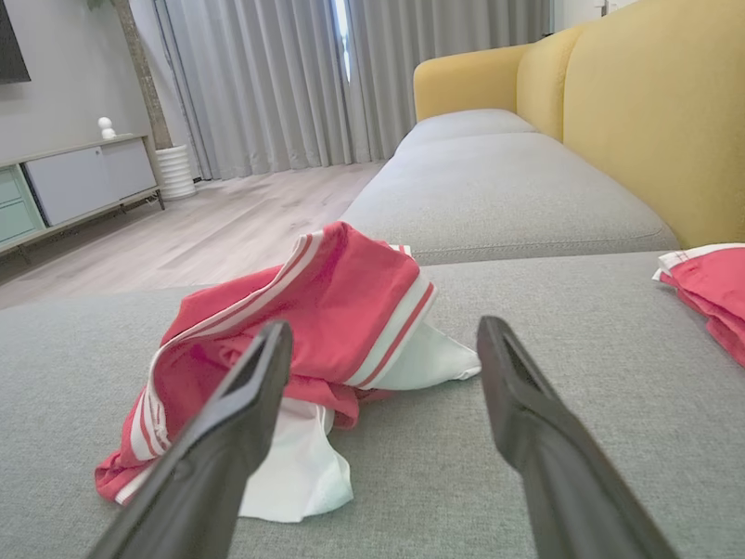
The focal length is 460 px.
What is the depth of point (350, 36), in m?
3.448
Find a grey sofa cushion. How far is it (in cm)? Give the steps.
Location: (491, 196)
Edges: (350, 206), (624, 188)
Apparent size = √((624 − 350)² + (206 − 188)²) = 275 px
Physical size ≈ 49.9 cm
Distance = focal length × physical size / apparent size = 460 × 49.9 / 275 = 83.5 cm
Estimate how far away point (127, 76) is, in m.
3.262
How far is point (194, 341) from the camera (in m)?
0.247
